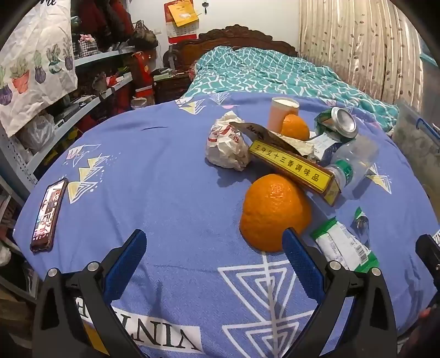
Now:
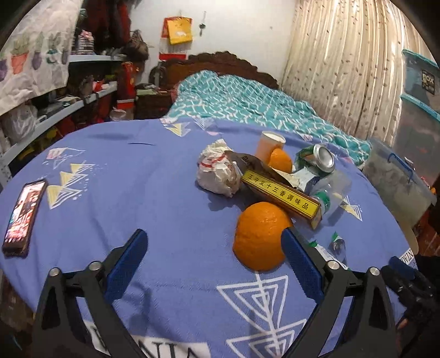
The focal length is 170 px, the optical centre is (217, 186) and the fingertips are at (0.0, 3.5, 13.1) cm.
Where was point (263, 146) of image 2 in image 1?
[275, 113]
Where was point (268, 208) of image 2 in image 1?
[275, 182]
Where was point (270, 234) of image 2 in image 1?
[275, 211]
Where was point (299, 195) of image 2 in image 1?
[309, 165]
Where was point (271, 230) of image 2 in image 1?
[277, 207]
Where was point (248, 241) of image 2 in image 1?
[253, 219]
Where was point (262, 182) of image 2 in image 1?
[269, 152]
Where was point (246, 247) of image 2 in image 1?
[251, 225]
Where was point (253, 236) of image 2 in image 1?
[257, 214]
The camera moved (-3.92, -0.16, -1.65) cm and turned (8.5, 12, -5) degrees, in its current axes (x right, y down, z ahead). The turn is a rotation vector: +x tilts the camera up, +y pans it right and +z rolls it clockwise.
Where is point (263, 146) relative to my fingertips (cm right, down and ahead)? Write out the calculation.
Match in image 1: (275, 113)
Lens distortion: too large to triangulate
Depth by eye: about 31.9 cm
Right of the camera: about 8.9 cm
Down from the camera: about -7.8 cm
From the fingertips = (right, down, depth) - fingertips = (8.9, -7.8, 31.9) - (0.0, 3.5, 13.1) = (8.9, -11.3, 18.8) cm
Would the fingertips close on that exact spot? no
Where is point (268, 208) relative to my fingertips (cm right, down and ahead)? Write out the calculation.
Match in image 1: (275, 182)
Lens distortion: small
Corrected for the turn = (275, 182) rotated by (-8.5, -12, 5) degrees = (237, 210)
Shift in x = 237 - 268 = -31 px
Pixels from centre = 237 - 217 = 20 px
Depth = (focal length * move right - pixels from centre * move ahead) / shift = (170 * (-3.92) - 20 * (-1.65)) / (-31) = (-666.4 - (-33)) / (-31) = -633.4 / (-31) = 20.4 cm
Right of the camera: about 6.3 cm
Down from the camera: about 2.8 cm
From the fingertips = (right, down, depth) - fingertips = (6.3, 2.8, 20.4) - (0.0, 3.5, 13.1) = (6.3, -0.7, 7.3) cm
Would the fingertips close on that exact spot? no
